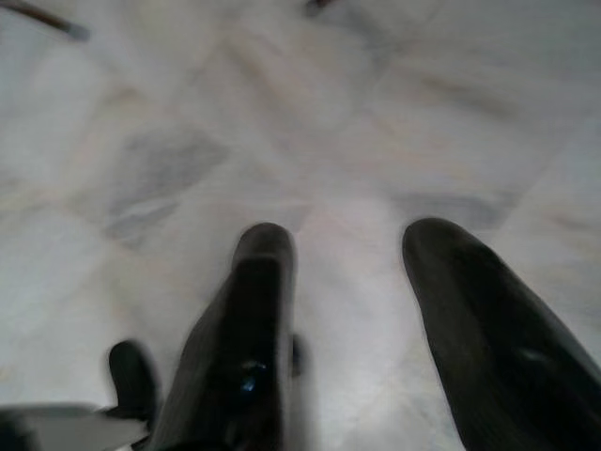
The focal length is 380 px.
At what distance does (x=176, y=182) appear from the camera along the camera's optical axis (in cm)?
67.4

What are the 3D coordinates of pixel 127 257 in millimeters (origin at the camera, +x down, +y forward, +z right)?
(59, 653, -299)

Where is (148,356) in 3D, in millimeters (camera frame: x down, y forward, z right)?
(220, 626, -251)

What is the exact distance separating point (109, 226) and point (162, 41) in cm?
40.0

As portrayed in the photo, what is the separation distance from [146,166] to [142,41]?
0.949ft

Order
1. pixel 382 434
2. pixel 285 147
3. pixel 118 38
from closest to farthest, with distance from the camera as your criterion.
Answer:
pixel 382 434 → pixel 285 147 → pixel 118 38

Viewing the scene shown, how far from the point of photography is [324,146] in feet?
2.221

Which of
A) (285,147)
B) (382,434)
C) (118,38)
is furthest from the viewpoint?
(118,38)

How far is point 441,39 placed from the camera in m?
0.814

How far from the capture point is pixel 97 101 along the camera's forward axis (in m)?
0.760

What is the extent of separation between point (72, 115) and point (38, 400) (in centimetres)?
52.8

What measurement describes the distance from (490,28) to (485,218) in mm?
467

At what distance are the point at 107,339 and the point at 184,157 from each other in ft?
1.110

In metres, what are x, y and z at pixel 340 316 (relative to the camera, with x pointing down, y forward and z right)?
(0.150, 0.617, 0.064)

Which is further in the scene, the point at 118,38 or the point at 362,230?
the point at 118,38

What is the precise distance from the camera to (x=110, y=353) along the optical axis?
60.6 cm

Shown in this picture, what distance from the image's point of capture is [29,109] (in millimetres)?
770

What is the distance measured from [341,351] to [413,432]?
0.160m

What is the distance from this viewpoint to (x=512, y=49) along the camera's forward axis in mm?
837

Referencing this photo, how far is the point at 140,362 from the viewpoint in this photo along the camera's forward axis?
0.606m

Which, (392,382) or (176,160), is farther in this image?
(176,160)

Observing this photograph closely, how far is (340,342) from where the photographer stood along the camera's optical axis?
1.994 ft

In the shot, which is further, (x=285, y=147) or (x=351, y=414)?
(x=285, y=147)
